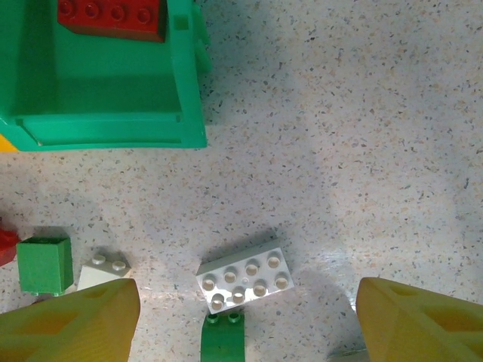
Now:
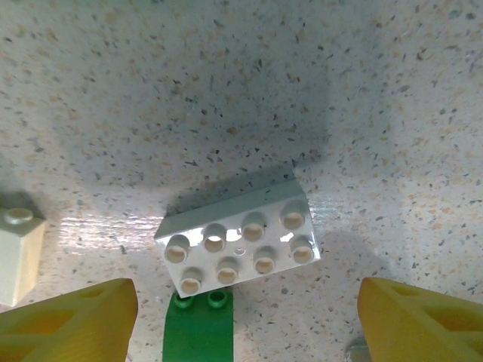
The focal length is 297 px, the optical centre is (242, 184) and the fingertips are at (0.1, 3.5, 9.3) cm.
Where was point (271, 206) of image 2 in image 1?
[261, 254]
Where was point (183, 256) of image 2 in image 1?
[212, 286]
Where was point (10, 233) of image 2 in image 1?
[114, 275]
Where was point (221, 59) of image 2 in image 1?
[230, 175]
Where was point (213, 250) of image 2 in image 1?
[229, 282]
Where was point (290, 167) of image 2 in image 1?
[274, 231]
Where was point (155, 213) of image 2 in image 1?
[195, 262]
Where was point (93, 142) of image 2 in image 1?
[161, 221]
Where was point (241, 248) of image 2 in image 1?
[246, 280]
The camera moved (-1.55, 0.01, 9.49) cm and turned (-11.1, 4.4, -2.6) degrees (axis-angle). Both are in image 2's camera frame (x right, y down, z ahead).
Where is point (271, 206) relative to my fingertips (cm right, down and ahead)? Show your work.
In image 1: (261, 254)
Lens distortion: small
Corrected for the turn = (261, 254) rotated by (11.1, -4.4, 2.6) degrees = (236, 195)
Shift in x = 236 - 271 = -35 px
Pixels from centre = 236 - 242 = -6 px
Depth = (focal length * move right - pixels from centre * move ahead) / shift = (297 * (-1.55) - (-6) * 9.49) / (-35) = (-460.35 - (-56.94)) / (-35) = -403.41 / (-35) = 11.5 cm
Right of the camera = (x - centre x) * depth / focal length = (271 - 242) * 11.5 / 297 = 1.1 cm
Down from the camera = (y - centre y) * depth / focal length = (206 - 184) * 11.5 / 297 = 0.9 cm
From the fingertips = (right, down, depth) - fingertips = (1.1, 0.9, 11.5) - (0.1, 3.5, 9.3) = (1.0, -2.6, 2.2) cm
Between the fingers? no
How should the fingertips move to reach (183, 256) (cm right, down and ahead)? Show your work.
In image 1: (212, 286)
Lens distortion: small
Corrected for the turn = (212, 286) rotated by (11.1, -4.4, 2.6) degrees = (187, 224)
Shift in y = 224 - 256 = -32 px
Pixels from centre = 224 - 184 = 40 px
Depth = (focal length * move down - pixels from centre * move ahead) / shift = (297 * 0.01 - 40 * 9.49) / (-32) = (2.97 - 379.6) / (-32) = -376.63 / (-32) = 11.8 cm
Right of the camera = (x - centre x) * depth / focal length = (183 - 242) * 11.8 / 297 = -2.3 cm
Down from the camera = (y - centre y) * depth / focal length = (256 - 184) * 11.8 / 297 = 2.9 cm
From the fingertips = (right, down, depth) - fingertips = (-2.3, 2.9, 11.8) - (0.1, 3.5, 9.3) = (-2.4, -0.6, 2.5) cm
Between the fingers? no
